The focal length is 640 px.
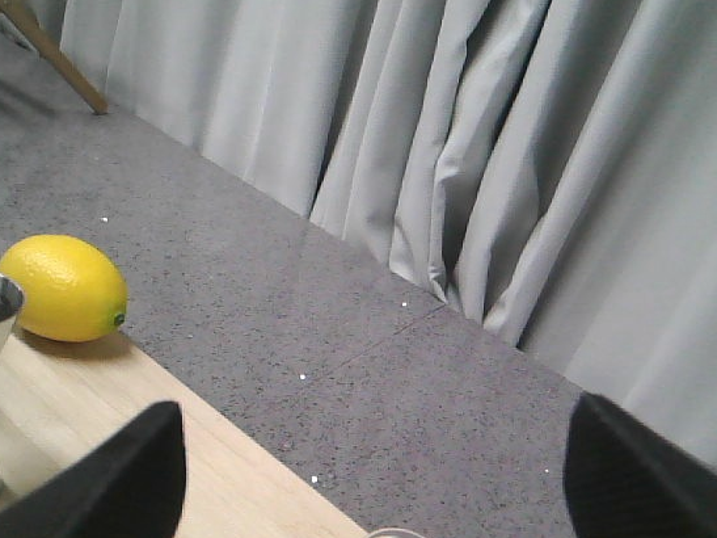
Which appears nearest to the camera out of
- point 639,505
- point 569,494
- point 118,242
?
point 639,505

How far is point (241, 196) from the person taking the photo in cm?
78.1

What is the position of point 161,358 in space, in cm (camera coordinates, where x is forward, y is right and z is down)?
(48.3, -14.5, 6.6)

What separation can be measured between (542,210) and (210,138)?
45.5 centimetres

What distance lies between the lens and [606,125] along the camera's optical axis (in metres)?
0.548

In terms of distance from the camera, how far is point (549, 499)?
0.470 meters

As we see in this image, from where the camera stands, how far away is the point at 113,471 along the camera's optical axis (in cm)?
8.8

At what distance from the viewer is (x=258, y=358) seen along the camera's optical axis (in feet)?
1.689

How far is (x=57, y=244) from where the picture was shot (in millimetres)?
423

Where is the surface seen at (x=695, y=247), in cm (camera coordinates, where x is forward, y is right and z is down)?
(56.0, 29.8, -1.9)

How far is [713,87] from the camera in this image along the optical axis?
0.535 meters

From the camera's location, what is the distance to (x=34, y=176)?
0.671m

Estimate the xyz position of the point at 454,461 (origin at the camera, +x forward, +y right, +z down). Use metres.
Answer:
(0.477, 0.071, 0.143)

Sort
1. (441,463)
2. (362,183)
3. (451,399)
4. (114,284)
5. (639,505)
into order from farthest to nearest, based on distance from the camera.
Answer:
(362,183) > (451,399) > (441,463) > (114,284) > (639,505)

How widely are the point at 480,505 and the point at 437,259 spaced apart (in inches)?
11.47

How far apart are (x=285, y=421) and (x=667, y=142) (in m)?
0.410

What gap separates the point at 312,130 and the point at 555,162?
0.283m

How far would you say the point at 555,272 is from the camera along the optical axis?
0.644m

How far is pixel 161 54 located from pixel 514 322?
0.567 m

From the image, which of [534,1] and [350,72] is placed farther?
[350,72]

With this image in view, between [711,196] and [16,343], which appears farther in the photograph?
[711,196]

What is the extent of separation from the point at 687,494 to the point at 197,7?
83.2 cm

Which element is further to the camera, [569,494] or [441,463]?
[441,463]
